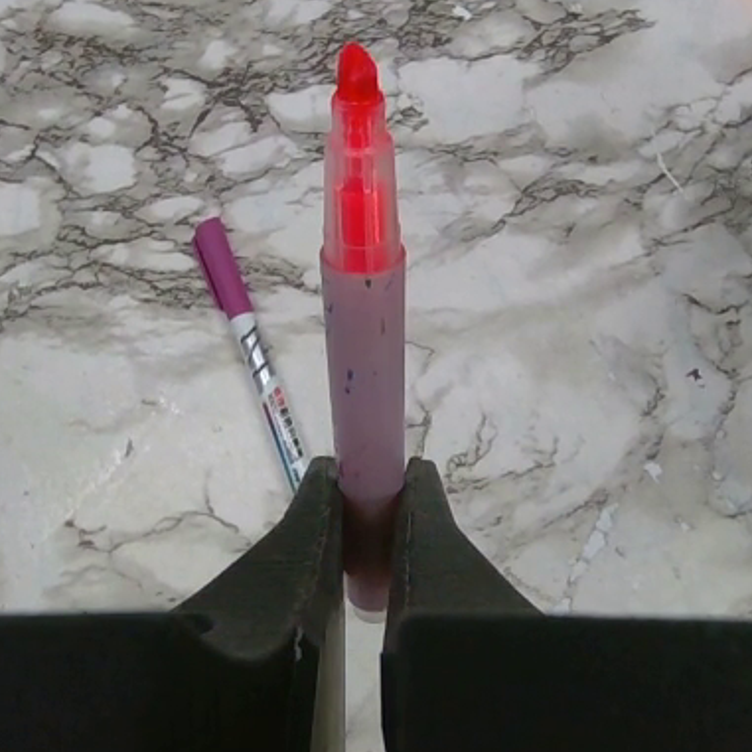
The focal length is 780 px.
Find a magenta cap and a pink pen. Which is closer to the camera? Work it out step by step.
Magenta cap: pixel (216, 255), depth: about 31.2 cm
Pink pen: pixel (364, 255), depth: about 9.4 cm
Depths: 9.4 < 31.2
Closer: pink pen
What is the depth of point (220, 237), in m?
0.314
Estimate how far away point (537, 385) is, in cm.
33.2
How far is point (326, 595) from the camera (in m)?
0.084
